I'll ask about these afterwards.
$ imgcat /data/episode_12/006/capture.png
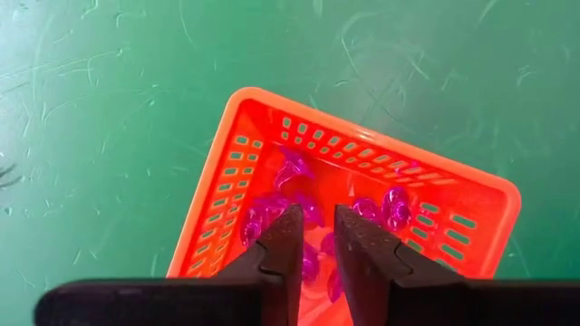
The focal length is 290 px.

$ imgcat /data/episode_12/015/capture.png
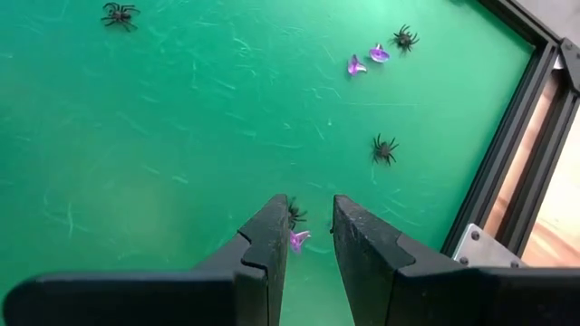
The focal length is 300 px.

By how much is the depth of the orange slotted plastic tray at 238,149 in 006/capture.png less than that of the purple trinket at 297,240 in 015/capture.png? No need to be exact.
16 centimetres

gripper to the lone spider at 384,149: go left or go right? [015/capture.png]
Right

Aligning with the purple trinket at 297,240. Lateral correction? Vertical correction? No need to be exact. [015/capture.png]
Left by 0 centimetres and down by 11 centimetres

